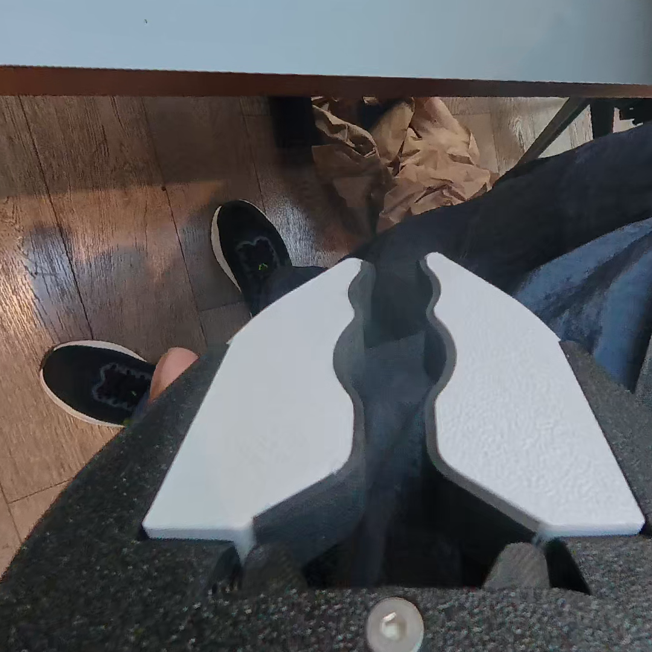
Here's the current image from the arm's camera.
(1) The point at 173,247 farther than the point at 189,539 by?
Solution: ~832 mm.
(2) The point at 312,575 farther than the point at 554,514 by?
Solution: ~170 mm.
(3) The point at 539,100 farther than the point at 235,229 by?
Solution: ~385 mm.
(4) How far off is the point at 167,15 from whoever took this picture?
Solution: ~189 mm.
(5) How far would I have to move to get from the point at 312,575 to the point at 554,514 in a straight line?
Solution: ~195 mm.
